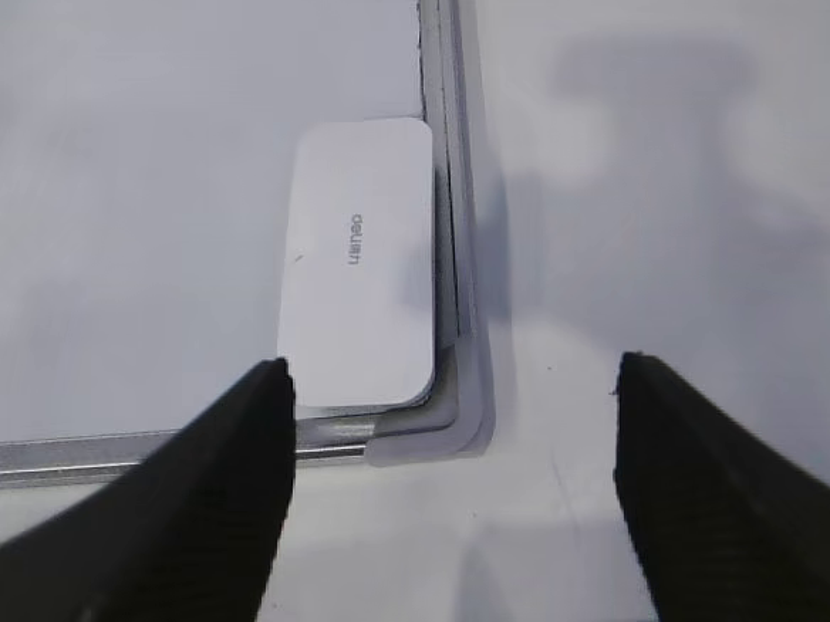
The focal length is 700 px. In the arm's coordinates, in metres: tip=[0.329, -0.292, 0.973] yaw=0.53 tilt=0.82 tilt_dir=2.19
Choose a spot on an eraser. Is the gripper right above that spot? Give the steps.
Eraser: at (360, 264)
Where the gripper would land: (488, 481)
Error right in the image ≈ -0.048 m
Error up in the image ≈ 0.083 m
Image right, in the arm's axes = (cos(yaw), sin(yaw)) = (cos(0.53), sin(0.53)) = (0.863, 0.506)
Image up, in the arm's axes = (-sin(yaw), cos(yaw)) = (-0.506, 0.863)
Move = error right · image right + error up · image up = -0.048 · (0.863, 0.506) + 0.083 · (-0.506, 0.863) = (-0.083, 0.047) m
Target = tip + move = (0.329, -0.292) + (-0.083, 0.047) = (0.246, -0.245) m
Length of the move = √((-0.083)² + 0.047²) = 0.095 m
Lined up (within 0.02 m)? 0.095 ≥ 0.02, so no
